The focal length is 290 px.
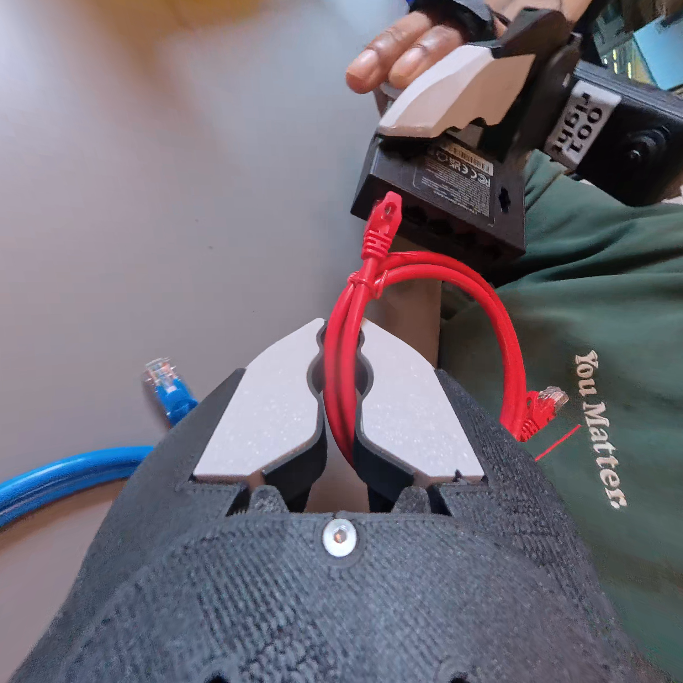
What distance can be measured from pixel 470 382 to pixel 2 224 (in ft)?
1.103

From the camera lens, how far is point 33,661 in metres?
0.040

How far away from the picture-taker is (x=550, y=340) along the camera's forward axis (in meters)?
0.282

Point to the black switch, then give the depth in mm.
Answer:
(454, 185), 134 mm

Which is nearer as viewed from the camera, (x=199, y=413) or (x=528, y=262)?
(x=199, y=413)

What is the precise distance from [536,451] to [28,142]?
0.371m

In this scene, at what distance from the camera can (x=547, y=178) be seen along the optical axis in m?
0.351

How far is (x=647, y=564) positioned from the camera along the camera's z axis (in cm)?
20.3

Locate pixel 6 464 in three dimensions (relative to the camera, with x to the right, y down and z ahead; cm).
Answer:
(-10.7, 3.9, 9.1)

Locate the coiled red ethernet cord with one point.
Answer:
(340, 369)

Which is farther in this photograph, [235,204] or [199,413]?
[235,204]

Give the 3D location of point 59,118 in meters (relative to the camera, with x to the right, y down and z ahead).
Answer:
(-0.113, -0.089, 0.115)

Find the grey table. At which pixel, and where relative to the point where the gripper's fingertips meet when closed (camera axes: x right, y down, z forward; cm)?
[148,185], offset (-9.0, -6.4, -1.0)

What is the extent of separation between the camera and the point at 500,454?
2.70 inches

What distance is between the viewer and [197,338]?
14.0 centimetres

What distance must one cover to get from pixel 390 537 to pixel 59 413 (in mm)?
120

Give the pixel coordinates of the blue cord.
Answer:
(74,476)

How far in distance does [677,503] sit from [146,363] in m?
0.357

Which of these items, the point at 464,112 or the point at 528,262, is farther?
the point at 528,262

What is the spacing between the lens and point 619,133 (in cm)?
16.1

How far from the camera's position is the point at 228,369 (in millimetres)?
148
